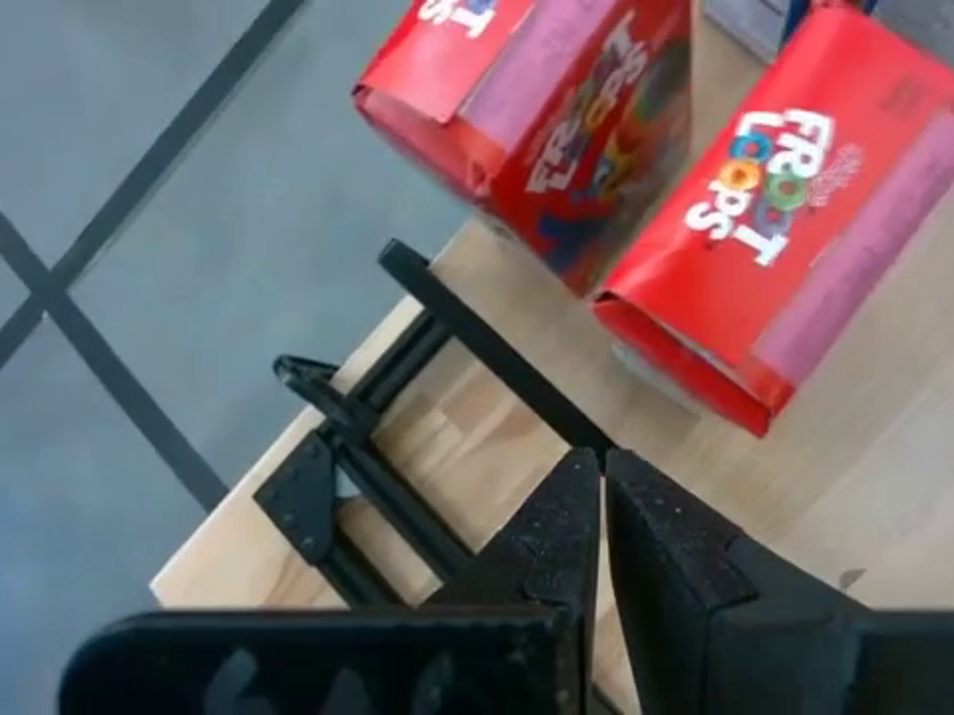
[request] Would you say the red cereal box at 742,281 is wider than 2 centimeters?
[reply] yes
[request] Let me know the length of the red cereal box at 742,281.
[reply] 7.1 centimeters
